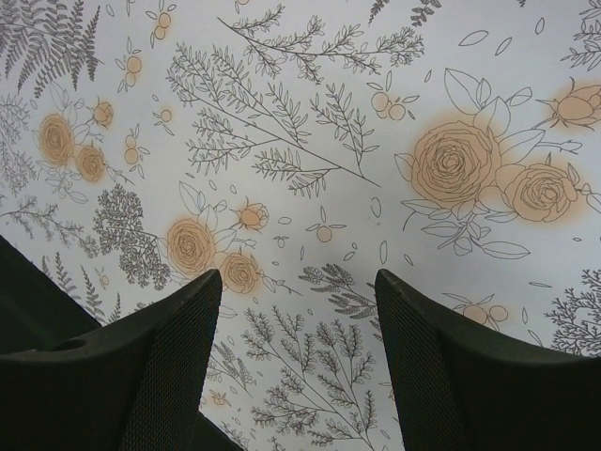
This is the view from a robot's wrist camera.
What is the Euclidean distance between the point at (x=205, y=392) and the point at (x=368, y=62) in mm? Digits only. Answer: 240
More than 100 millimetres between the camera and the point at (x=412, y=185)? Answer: Yep.
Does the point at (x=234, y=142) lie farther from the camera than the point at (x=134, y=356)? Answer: Yep.
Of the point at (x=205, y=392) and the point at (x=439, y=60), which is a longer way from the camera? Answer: point at (x=205, y=392)
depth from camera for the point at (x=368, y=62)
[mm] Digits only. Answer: 188
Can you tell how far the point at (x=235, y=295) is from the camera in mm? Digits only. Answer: 241
